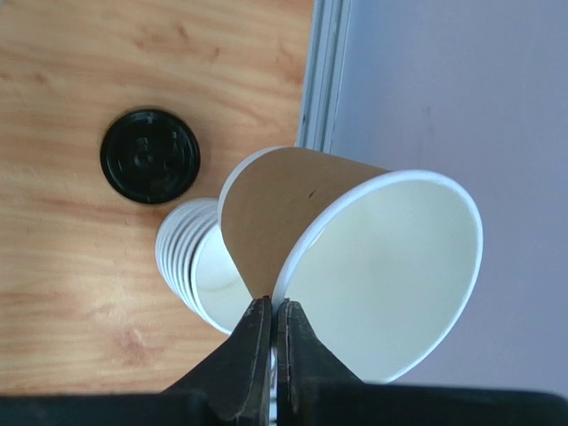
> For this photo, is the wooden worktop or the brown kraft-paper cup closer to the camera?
The brown kraft-paper cup.
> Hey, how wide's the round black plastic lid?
0.091 meters.
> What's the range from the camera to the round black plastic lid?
0.434 meters.
